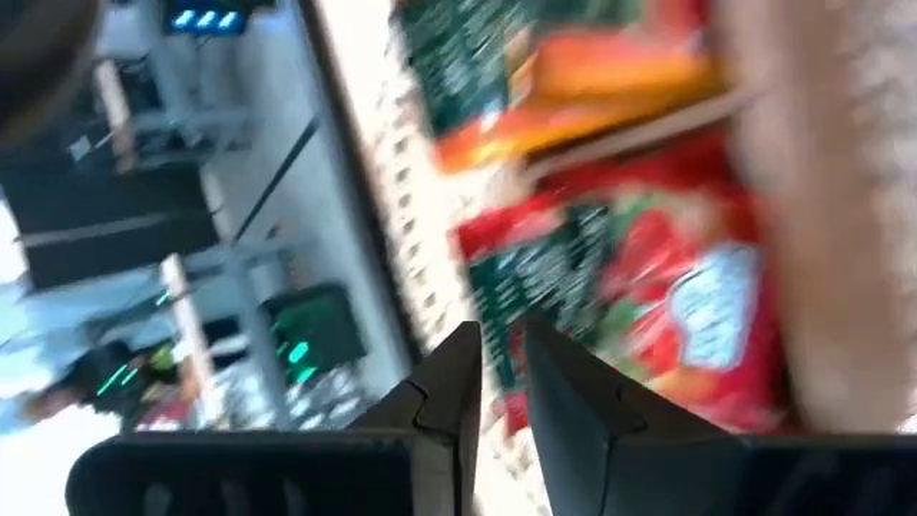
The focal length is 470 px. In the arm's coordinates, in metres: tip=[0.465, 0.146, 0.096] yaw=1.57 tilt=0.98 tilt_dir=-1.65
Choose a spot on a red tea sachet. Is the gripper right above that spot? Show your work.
Red tea sachet: at (646, 300)
Where the gripper would land: (577, 319)
Offset right in the picture ≈ 0.012 m
Offset up in the picture ≈ 0.007 m
Picture right, in the arm's axes = (cos(yaw), sin(yaw)) = (cos(1.57), sin(1.57)) = (0.001, 1.000)
Picture up, in the arm's axes = (-sin(yaw), cos(yaw)) = (-1.000, 0.001)
Move = offset right · picture right + offset up · picture up = 0.012 · (0.001, 1.000) + 0.007 · (-1.000, 0.001) = (-0.007, 0.012) m
New position = tip + move = (0.465, 0.146) + (-0.007, 0.012) = (0.458, 0.158) m
Length of the move = √((-0.007)² + 0.012²) = 0.014 m
Lined up (within 0.02 m)? 0.014 < 0.02, so yes
